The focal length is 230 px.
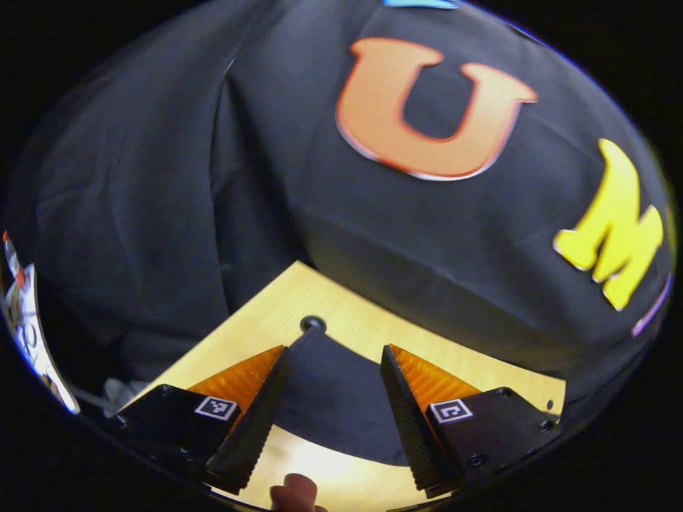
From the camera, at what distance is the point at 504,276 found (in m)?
0.33

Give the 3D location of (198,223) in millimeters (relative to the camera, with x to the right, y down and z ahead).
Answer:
(-370, -97, 500)

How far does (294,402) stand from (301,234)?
390 mm

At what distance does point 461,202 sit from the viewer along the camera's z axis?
32.2 cm

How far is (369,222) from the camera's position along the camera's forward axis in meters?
0.41

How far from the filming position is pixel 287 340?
0.40m

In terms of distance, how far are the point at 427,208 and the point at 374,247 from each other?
132 mm

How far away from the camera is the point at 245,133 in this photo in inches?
15.92

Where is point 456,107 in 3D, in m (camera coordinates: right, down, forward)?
(0.182, -0.272, 0.253)

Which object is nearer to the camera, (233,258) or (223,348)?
(223,348)

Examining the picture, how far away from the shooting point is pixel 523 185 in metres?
0.26

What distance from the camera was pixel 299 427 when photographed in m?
0.26

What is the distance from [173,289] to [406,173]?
28.00 inches

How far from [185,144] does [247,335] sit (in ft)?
1.59

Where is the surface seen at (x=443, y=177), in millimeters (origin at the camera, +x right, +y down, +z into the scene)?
(163, -144, 319)

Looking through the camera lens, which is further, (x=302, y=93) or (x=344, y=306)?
(x=344, y=306)

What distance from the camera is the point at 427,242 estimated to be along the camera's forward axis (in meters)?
0.38

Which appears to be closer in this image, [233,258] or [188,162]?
[188,162]

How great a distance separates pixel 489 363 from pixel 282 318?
54.7 centimetres

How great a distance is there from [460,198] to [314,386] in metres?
0.43

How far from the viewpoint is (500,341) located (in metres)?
0.42
